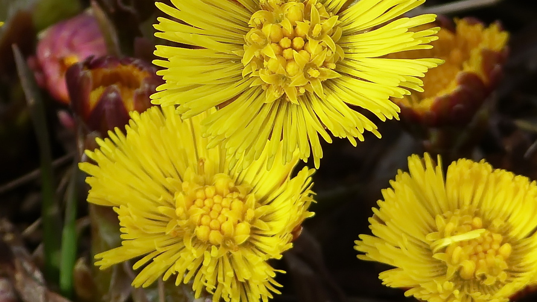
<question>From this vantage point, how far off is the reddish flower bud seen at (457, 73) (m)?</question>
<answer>0.116 m</answer>
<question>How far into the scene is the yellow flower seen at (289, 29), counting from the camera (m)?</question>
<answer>0.106 m</answer>
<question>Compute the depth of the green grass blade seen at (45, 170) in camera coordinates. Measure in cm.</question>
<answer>12.2 cm</answer>
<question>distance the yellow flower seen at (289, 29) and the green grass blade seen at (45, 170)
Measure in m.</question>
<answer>0.038 m</answer>
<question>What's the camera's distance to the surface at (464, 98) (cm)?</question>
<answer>11.4 cm</answer>
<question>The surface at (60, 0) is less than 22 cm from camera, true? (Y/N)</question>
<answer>Y</answer>
